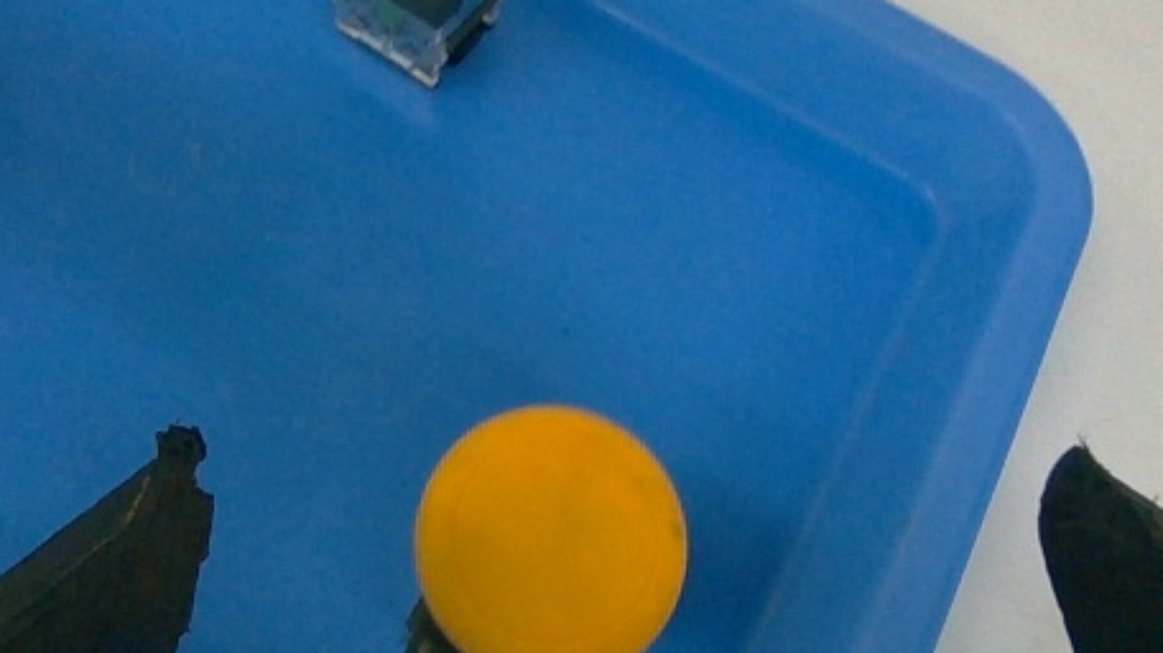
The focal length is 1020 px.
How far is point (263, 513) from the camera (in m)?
0.210
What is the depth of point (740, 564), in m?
0.219
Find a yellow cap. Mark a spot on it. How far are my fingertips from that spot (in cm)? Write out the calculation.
Where the fingertips would meet: at (621, 489), depth ≈ 10.1 cm
Yellow cap: at (547, 544), depth ≈ 13.7 cm
Ahead = object depth − fingertip depth = 13.7 − 10.1 = 3.6 cm
Right of the fingertips ≈ -0.7 cm
Down from the fingertips ≈ 1.6 cm
Straight-line distance = √(ahead² + right² + down²) = √(3.6² + (-0.7)² + 1.6²) = 4.0 cm
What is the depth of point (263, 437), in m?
0.217
